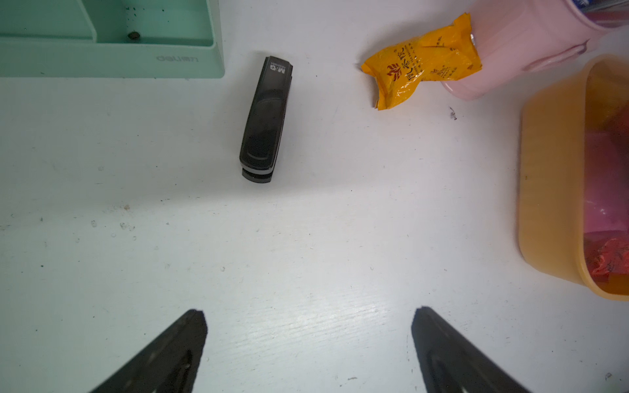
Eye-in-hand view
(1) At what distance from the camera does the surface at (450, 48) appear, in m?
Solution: Roughly 0.218 m.
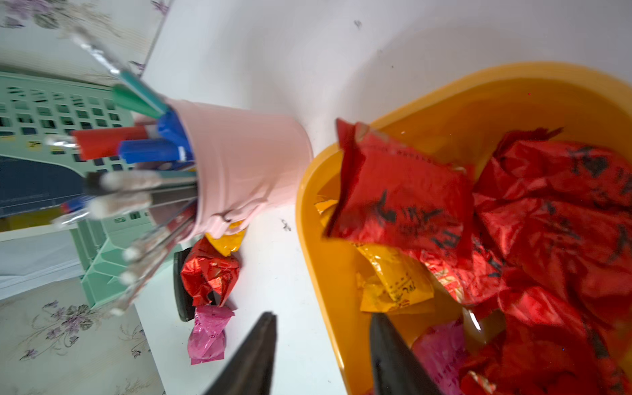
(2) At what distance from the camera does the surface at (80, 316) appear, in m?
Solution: Roughly 0.597 m.
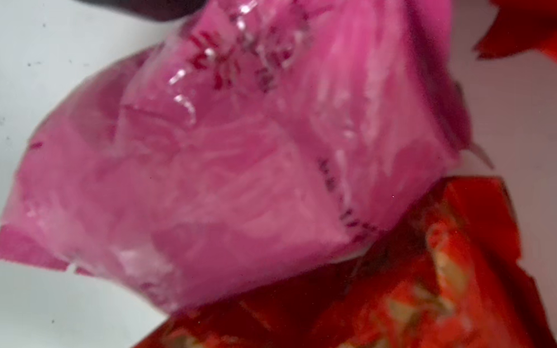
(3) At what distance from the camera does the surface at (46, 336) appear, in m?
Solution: Roughly 0.206 m.
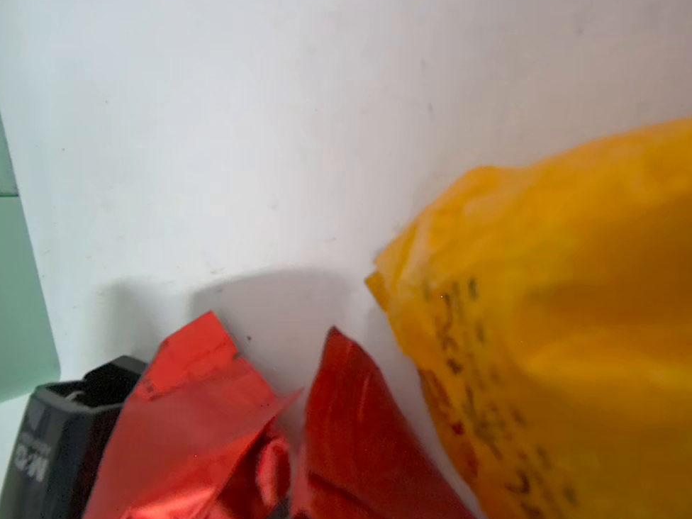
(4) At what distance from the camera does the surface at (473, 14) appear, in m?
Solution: Roughly 0.084 m.
